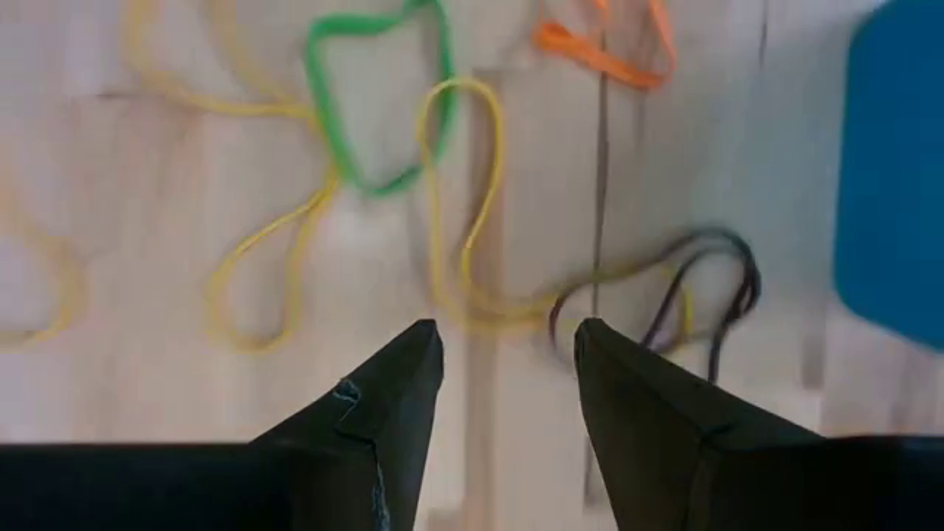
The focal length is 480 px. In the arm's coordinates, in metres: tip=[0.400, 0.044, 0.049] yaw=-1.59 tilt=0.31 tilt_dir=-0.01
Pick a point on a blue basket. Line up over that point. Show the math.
Blue basket: pixel (900, 162)
Spot straight below the gripper: (500, 307)
Gap right in the image ≈ 0.119 m
Gap up in the image ≈ 0.047 m
Image right, in the arm's axes = (cos(yaw), sin(yaw)) = (cos(-1.59), sin(-1.59)) = (-0.019, -1.000)
Image up, in the arm's axes = (-sin(yaw), cos(yaw)) = (1.000, -0.019)
Move = gap right × image right + gap up × image up = 0.119 × (-0.019, -1.000) + 0.047 × (1.000, -0.019) = (0.045, -0.120) m
Goal = tip + move = (0.400, 0.044) + (0.045, -0.120) = (0.445, -0.076) m
Distance to move = √(0.045² + (-0.120)²) = 0.128 m
Lined up before moving (within 0.02 m)? 0.128 ≥ 0.02, so no
